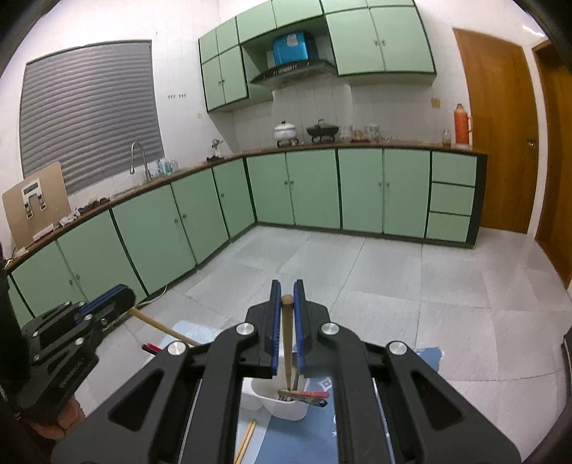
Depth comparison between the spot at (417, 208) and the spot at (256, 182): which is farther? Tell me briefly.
The spot at (256, 182), by depth.
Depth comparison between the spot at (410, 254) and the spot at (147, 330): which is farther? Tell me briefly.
The spot at (410, 254), by depth.
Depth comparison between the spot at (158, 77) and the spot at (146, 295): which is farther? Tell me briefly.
The spot at (158, 77), by depth.
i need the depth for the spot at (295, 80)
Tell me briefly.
Roughly 1.83 meters.
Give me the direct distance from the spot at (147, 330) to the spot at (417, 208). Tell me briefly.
Close to 2.10 meters.
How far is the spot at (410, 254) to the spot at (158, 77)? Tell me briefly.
It's about 2.83 meters.
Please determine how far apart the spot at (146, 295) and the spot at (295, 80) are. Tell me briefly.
My estimate is 2.36 meters.
